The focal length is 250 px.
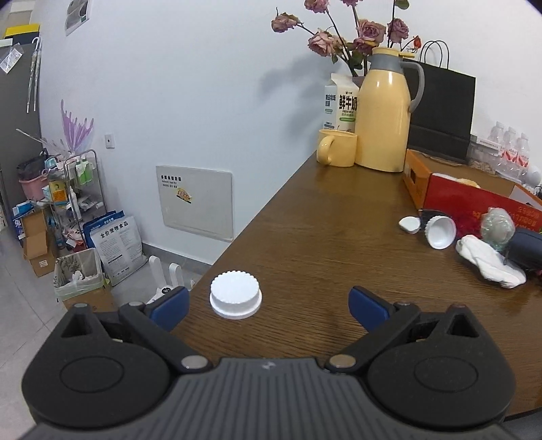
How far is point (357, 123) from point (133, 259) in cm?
135.1

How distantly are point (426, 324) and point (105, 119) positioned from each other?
158.2cm

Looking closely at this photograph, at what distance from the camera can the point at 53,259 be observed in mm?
1239

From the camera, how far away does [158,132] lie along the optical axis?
3.445ft

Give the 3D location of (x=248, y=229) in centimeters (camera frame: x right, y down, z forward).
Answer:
(-2.5, 0.4, 30.1)

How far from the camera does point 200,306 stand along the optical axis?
0.192 metres

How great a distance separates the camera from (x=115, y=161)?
1.225m

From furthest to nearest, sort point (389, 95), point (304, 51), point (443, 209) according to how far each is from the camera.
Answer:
point (304, 51) > point (389, 95) > point (443, 209)

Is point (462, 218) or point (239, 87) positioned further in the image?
point (239, 87)

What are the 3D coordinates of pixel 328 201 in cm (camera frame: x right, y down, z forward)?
(9.0, -3.8, 38.5)

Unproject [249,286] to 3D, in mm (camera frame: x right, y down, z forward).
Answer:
(-15, 47, 191)

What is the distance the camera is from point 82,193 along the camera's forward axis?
138.2cm

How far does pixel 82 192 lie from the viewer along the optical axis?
4.529ft

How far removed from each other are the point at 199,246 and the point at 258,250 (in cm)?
105.6

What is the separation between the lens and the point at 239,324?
178 millimetres

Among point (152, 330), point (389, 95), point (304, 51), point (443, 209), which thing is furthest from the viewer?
point (304, 51)

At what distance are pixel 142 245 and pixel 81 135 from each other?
861mm

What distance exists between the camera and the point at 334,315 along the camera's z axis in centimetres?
18.5

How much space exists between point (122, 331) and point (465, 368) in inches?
4.55

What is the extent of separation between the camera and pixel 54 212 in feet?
4.211

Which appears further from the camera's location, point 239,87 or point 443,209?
point 239,87

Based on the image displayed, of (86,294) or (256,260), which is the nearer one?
(256,260)

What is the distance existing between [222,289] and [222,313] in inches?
0.71
